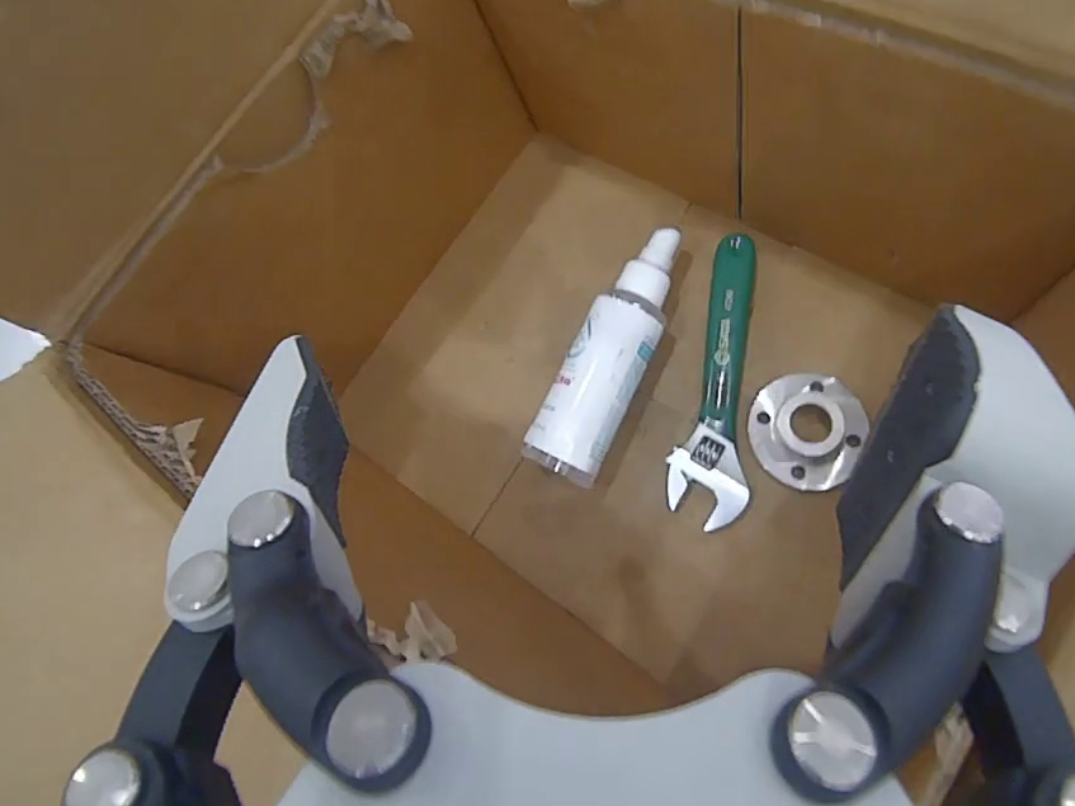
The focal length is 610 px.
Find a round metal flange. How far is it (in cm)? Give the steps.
Location: (807, 428)
Opposite edges: (786, 485), (823, 373)
Span in the image = √((823 − 786)² + (485 − 373)²) = 118 px
True span ≈ 5.7 cm
Depth = focal length × true span ÷ span in the image = 610 × 5.7 ÷ 118 = 29.5 cm
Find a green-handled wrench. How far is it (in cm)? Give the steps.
Location: (716, 394)
Opposite edges: (707, 531), (713, 259)
Span in the image = √((713 − 707)² + (531 − 259)²) = 272 px
True span ≈ 13.9 cm
Depth = focal length × true span ÷ span in the image = 610 × 13.9 ÷ 272 = 31.2 cm
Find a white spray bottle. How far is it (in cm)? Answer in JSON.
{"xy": [600, 383], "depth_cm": 28.7}
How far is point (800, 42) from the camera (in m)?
0.204
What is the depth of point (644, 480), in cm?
30.2
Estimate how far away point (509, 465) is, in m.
0.318
